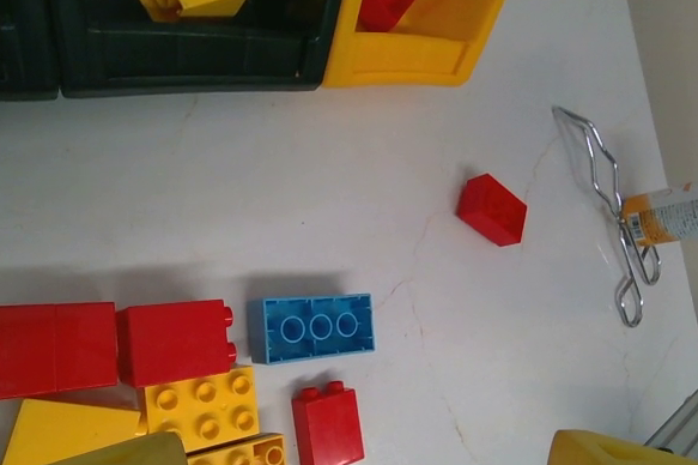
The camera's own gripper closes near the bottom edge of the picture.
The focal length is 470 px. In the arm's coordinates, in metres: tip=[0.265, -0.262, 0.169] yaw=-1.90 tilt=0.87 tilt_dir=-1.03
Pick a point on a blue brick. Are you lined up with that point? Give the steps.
Blue brick: at (322, 326)
Spot straight below the gripper: (179, 409)
Gap right in the image ≈ 0.070 m
Gap up in the image ≈ 0.037 m
Image right, in the arm's axes = (cos(yaw), sin(yaw)) = (cos(-1.90), sin(-1.90)) = (-0.323, -0.946)
Image up, in the arm's axes = (-sin(yaw), cos(yaw)) = (0.946, -0.323)
Move = gap right * image right + gap up * image up = 0.070 * (-0.323, -0.946) + 0.037 * (0.946, -0.323) = (0.012, -0.078) m
New position = tip + move = (0.265, -0.262) + (0.012, -0.078) = (0.277, -0.340) m
Length of the move = sqrt(0.012^2 + (-0.078)^2) = 0.079 m
Lined up (within 0.02 m)? 0.079 >= 0.02, so no
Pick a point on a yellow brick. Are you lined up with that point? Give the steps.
Yellow brick: at (210, 410)
Spot straight below the gripper: (179, 409)
Gap right in the image ≈ 0.013 m
Gap up in the image ≈ -0.002 m
Image right, in the arm's axes = (cos(yaw), sin(yaw)) = (cos(-1.90), sin(-1.90)) = (-0.323, -0.946)
Image up, in the arm's axes = (-sin(yaw), cos(yaw)) = (0.946, -0.323)
Move = gap right * image right + gap up * image up = 0.013 * (-0.323, -0.946) + (-0.002) * (0.946, -0.323) = (-0.006, -0.012) m
New position = tip + move = (0.265, -0.262) + (-0.006, -0.012) = (0.259, -0.274) m
Length of the move = sqrt((-0.006)^2 + (-0.012)^2) = 0.013 m
Lined up (within 0.02 m)? 0.013 < 0.02, so yes
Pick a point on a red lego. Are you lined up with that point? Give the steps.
Red lego: at (327, 424)
Spot straight below the gripper: (179, 409)
Gap right in the image ≈ 0.076 m
Gap up in the image ≈ -0.013 m
Image right, in the arm's axes = (cos(yaw), sin(yaw)) = (cos(-1.90), sin(-1.90)) = (-0.323, -0.946)
Image up, in the arm's axes = (-sin(yaw), cos(yaw)) = (0.946, -0.323)
Move = gap right * image right + gap up * image up = 0.076 * (-0.323, -0.946) + (-0.013) * (0.946, -0.323) = (-0.037, -0.068) m
New position = tip + move = (0.265, -0.262) + (-0.037, -0.068) = (0.228, -0.330) m
Length of the move = sqrt((-0.037)^2 + (-0.068)^2) = 0.077 m
Lined up (within 0.02 m)? 0.077 >= 0.02, so no
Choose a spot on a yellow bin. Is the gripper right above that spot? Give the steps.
Yellow bin: at (436, 42)
Spot straight below the gripper: (179, 409)
Gap right in the image ≈ 0.128 m
Gap up in the image ≈ 0.206 m
Image right, in the arm's axes = (cos(yaw), sin(yaw)) = (cos(-1.90), sin(-1.90)) = (-0.323, -0.946)
Image up, in the arm's axes = (-sin(yaw), cos(yaw)) = (0.946, -0.323)
Move = gap right * image right + gap up * image up = 0.128 * (-0.323, -0.946) + 0.206 * (0.946, -0.323) = (0.154, -0.188) m
New position = tip + move = (0.265, -0.262) + (0.154, -0.188) = (0.419, -0.450) m
Length of the move = sqrt(0.154^2 + (-0.188)^2) = 0.243 m
Lined up (within 0.02 m)? 0.243 >= 0.02, so no
